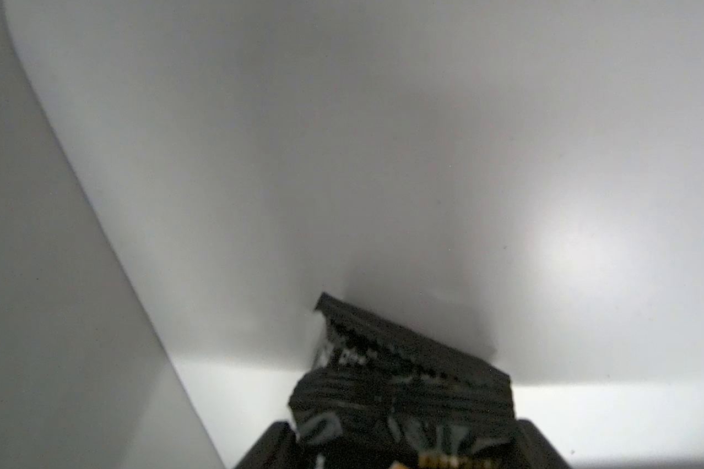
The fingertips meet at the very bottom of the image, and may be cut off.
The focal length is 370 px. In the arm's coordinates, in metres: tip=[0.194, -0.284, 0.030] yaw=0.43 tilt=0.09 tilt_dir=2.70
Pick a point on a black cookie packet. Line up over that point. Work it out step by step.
Black cookie packet: pixel (404, 391)
Going straight down, the gripper lands at: (389, 446)
Gap right in the picture ≈ 0.003 m
Gap up in the picture ≈ 0.022 m
Picture right, in the arm's axes = (cos(yaw), sin(yaw)) = (cos(0.43), sin(0.43)) = (0.909, 0.417)
Picture up, in the arm's axes = (-sin(yaw), cos(yaw)) = (-0.417, 0.909)
Move = gap right × picture right + gap up × picture up = 0.003 × (0.909, 0.417) + 0.022 × (-0.417, 0.909) = (-0.006, 0.021) m
Goal = tip + move = (0.194, -0.284) + (-0.006, 0.021) = (0.188, -0.263) m
Distance to move = √((-0.006)² + 0.021²) = 0.022 m
Lined up before the move (within 0.02 m)? 0.022 ≥ 0.02, so no
